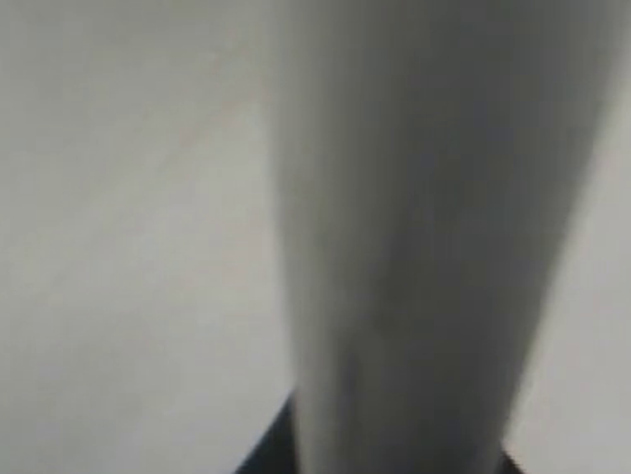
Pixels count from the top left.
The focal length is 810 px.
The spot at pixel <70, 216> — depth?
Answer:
Approx. 8.7 inches.
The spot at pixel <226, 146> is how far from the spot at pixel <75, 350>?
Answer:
Approx. 3.6 inches.
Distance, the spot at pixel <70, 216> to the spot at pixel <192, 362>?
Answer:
Approx. 2.1 inches.
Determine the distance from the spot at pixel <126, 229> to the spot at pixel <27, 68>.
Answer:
Approx. 1.8 inches.
